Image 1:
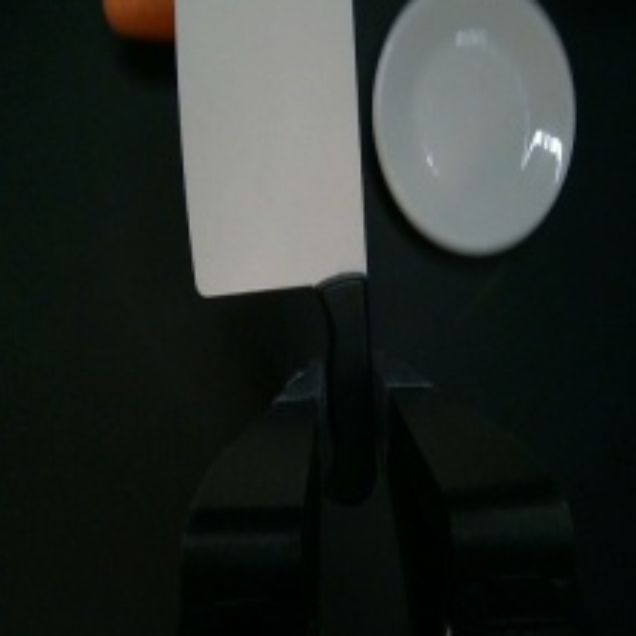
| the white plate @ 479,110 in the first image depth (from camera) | 21.6 cm |
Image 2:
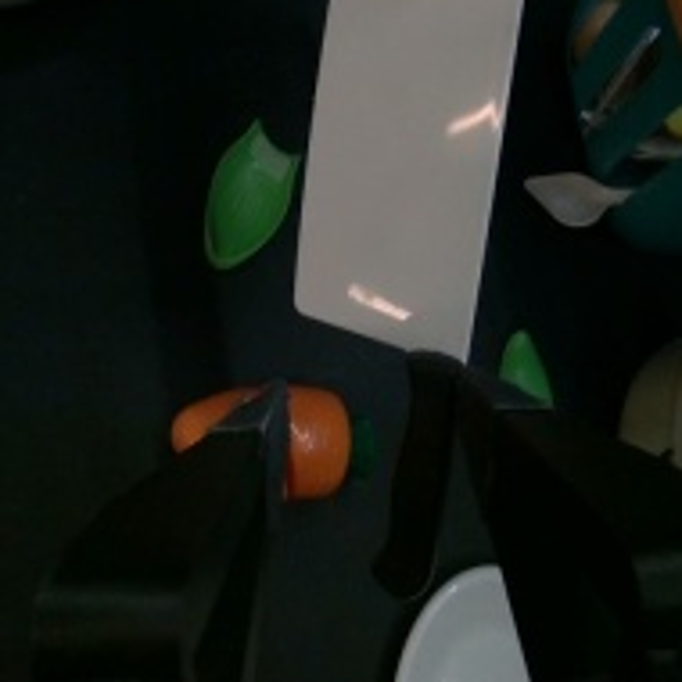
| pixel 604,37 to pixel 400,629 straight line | 23.5 cm |
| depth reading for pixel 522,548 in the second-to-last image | 7.0 cm |
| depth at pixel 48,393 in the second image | 22.6 cm |
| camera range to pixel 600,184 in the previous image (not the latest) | 22.0 cm |
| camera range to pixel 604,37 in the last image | 27.6 cm |
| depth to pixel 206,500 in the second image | 8.9 cm |
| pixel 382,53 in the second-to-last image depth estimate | 21.0 cm |
